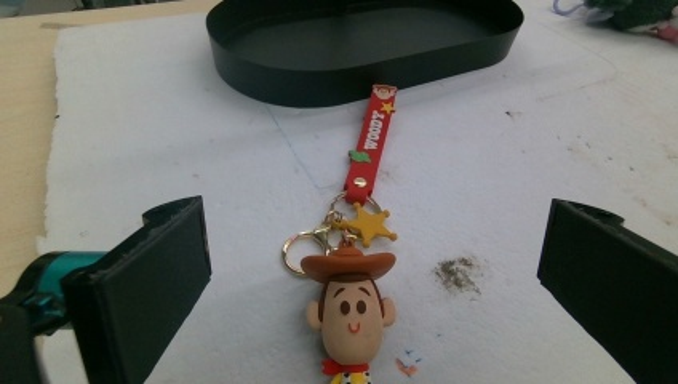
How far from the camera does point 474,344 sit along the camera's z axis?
0.155 m

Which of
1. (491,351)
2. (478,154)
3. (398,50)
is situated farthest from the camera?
(398,50)

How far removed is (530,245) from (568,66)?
238mm

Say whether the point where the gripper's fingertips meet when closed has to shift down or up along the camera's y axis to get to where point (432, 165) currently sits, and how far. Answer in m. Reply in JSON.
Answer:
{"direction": "up", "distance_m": 0.025}

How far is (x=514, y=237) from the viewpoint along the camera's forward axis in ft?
0.637

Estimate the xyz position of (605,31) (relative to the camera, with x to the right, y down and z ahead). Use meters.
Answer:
(0.307, -0.186, 0.397)

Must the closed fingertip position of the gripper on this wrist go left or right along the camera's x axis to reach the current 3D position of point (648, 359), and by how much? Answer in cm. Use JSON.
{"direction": "right", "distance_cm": 4.9}

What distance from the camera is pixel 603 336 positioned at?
0.075 metres

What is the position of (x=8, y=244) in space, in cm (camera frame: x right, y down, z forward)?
(-16.7, 2.6, 17.4)

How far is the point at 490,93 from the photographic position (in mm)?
289

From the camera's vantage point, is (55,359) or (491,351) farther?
(491,351)

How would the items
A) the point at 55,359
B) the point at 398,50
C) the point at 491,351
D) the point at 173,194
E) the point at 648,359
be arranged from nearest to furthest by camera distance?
the point at 648,359, the point at 55,359, the point at 491,351, the point at 173,194, the point at 398,50

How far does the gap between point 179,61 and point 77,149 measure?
0.372ft

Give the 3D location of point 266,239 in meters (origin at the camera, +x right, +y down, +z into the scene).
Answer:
(-0.038, 0.025, 0.182)

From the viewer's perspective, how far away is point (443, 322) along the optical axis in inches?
6.31

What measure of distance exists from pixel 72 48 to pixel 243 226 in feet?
0.785

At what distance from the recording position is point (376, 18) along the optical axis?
0.364m

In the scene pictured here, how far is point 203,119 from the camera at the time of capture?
24.0 cm

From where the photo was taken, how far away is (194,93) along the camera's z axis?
0.847 ft

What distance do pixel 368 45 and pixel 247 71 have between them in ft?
0.441

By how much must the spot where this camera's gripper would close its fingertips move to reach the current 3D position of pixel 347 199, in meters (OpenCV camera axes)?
(-0.005, -0.004, 0.084)

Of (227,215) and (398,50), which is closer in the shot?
(227,215)

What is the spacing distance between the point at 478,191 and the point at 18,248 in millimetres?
253

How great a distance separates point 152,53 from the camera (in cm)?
29.0

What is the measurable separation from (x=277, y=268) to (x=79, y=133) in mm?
164

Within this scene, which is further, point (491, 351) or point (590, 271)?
point (491, 351)

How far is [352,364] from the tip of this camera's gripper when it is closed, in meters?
0.061
